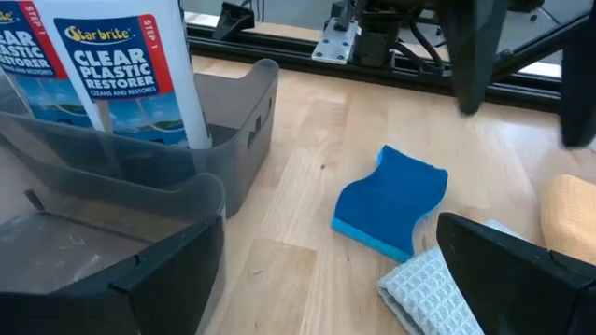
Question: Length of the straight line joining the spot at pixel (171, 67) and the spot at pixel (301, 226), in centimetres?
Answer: 14.6 cm.

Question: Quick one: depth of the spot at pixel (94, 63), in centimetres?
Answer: 17.1 cm.

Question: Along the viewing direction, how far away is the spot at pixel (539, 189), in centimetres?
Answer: 28.5 cm.

